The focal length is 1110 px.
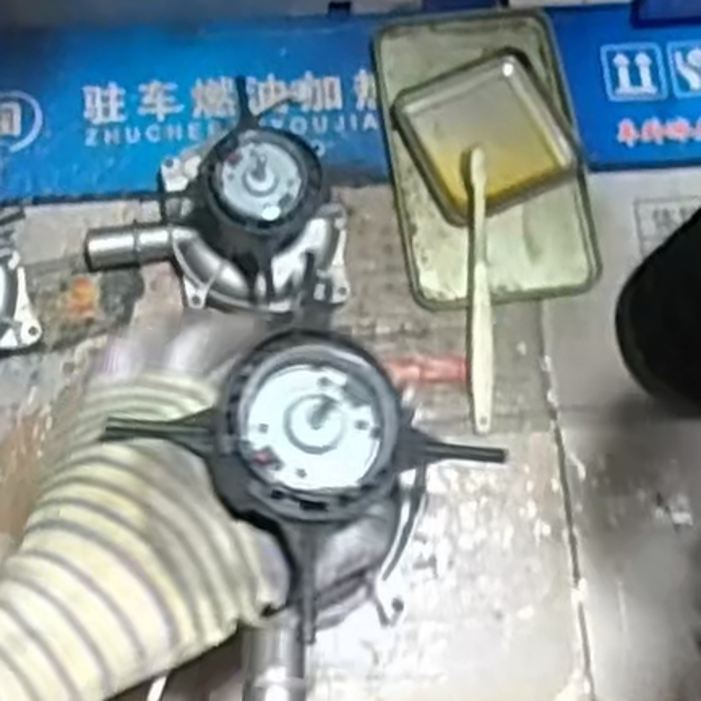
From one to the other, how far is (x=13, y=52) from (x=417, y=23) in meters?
0.268

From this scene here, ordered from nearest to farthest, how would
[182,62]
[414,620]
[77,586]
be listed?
1. [77,586]
2. [414,620]
3. [182,62]

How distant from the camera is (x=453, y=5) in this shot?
0.741m

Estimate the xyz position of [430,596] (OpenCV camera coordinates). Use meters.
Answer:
(0.045, 0.140, 0.655)

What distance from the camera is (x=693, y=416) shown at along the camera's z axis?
703mm

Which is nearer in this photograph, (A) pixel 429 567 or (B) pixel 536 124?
(A) pixel 429 567

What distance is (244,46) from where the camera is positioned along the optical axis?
72.7cm

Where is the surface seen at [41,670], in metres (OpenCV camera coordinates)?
(-0.094, 0.097, 0.333)

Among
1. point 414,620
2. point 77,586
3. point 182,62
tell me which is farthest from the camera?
point 182,62

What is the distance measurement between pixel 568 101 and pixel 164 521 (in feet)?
1.586

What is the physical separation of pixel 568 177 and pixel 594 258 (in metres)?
0.054

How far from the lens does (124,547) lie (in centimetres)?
34.9

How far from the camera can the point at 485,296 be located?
683mm

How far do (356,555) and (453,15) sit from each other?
0.462 meters

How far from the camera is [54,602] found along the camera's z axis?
34.0cm

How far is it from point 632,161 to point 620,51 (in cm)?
8.2

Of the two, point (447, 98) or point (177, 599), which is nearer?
point (177, 599)

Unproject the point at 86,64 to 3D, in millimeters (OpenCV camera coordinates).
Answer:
(-173, -189, 713)

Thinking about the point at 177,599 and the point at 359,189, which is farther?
the point at 359,189

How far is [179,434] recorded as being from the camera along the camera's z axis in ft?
1.184

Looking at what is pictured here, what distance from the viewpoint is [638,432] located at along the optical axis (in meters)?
0.696

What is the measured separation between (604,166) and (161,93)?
0.948ft

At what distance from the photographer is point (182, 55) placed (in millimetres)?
721
